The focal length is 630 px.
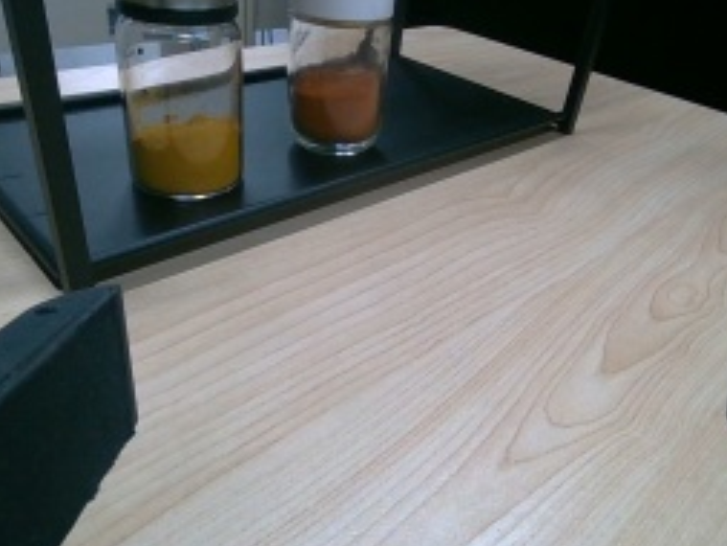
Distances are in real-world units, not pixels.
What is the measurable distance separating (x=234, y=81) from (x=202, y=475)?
0.726ft

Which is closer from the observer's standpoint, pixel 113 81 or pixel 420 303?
pixel 420 303

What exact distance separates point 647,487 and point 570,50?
991 mm

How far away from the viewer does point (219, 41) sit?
1.078ft

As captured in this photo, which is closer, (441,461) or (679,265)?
(441,461)

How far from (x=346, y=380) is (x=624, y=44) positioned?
37.29 inches

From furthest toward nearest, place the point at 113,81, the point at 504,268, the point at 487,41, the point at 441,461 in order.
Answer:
the point at 487,41 > the point at 113,81 > the point at 504,268 > the point at 441,461

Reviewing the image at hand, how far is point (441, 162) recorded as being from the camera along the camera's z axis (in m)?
0.47

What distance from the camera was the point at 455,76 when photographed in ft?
2.32

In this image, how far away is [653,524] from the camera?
0.724 feet

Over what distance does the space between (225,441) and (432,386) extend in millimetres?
90

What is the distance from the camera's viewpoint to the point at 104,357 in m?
0.09

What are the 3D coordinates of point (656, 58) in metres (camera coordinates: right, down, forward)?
(0.460, -0.337, 0.972)

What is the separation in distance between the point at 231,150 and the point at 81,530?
9.10 inches

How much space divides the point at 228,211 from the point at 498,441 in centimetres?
20.3

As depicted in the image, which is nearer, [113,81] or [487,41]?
[113,81]

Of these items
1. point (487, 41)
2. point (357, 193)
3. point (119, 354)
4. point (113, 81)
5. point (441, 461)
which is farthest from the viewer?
point (487, 41)

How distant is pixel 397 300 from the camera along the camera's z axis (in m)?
0.32

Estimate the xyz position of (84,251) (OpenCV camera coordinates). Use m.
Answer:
(-0.126, -0.010, 0.282)

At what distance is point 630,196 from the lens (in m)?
0.47

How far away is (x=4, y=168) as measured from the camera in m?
0.38

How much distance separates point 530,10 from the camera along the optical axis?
1.09 meters

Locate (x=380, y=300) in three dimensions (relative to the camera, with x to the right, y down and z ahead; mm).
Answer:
(9, 14, 318)
